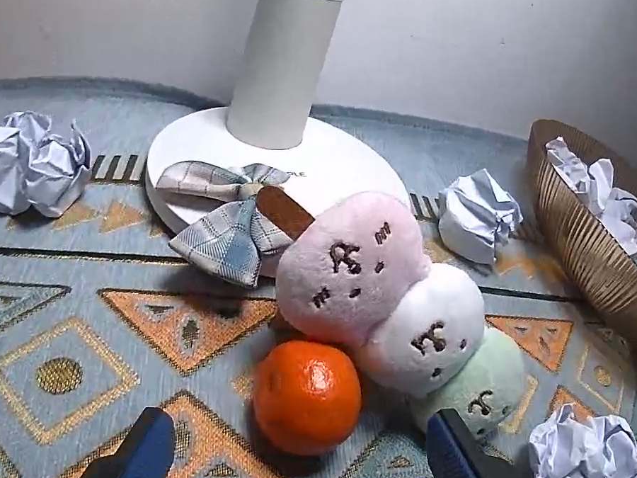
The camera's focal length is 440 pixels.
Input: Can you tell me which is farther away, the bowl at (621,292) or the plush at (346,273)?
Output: bowl
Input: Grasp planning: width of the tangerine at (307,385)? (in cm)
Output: 3.6
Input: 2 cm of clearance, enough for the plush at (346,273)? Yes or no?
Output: no
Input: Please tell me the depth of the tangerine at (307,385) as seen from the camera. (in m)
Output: 0.133
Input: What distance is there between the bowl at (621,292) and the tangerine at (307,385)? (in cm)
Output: 20.3
